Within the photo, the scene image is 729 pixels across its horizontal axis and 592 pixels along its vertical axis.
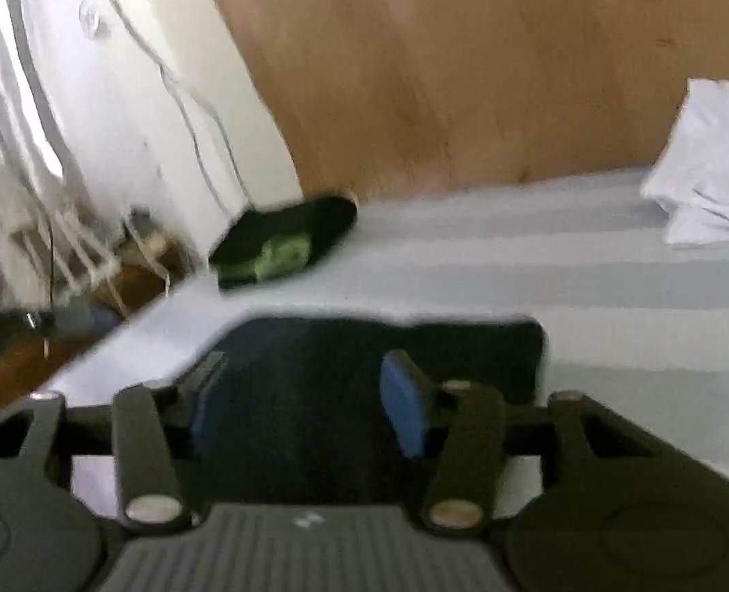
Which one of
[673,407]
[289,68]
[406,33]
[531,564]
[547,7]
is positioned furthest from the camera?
[289,68]

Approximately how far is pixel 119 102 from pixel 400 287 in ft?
2.578

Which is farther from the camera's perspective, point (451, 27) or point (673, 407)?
point (451, 27)

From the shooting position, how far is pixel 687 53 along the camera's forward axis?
40.5 cm

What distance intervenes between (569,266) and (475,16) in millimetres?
335

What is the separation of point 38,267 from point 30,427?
0.946 meters

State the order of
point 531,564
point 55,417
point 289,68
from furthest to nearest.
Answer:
point 289,68 > point 55,417 > point 531,564

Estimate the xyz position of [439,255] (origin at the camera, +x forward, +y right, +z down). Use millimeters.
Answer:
(523, 78, -41)

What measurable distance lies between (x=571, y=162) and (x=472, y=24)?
20.4 centimetres

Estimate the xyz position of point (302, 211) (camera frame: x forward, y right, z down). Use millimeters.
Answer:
(690, -85, -118)

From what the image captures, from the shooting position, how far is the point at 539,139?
57.2 cm

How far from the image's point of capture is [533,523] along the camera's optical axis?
56 mm

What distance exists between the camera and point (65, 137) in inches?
43.20

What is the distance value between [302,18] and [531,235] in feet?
1.563

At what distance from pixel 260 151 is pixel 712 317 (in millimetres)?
875

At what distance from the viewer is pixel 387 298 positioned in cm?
49.1

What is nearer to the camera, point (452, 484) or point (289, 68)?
point (452, 484)

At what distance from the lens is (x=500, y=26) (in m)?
0.514

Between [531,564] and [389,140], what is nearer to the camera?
[531,564]

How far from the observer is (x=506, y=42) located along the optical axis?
0.522 metres

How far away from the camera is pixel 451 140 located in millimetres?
647

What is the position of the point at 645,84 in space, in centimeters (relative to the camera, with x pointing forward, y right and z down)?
(45.4, 31.6, -21.9)

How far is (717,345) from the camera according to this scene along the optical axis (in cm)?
20.7
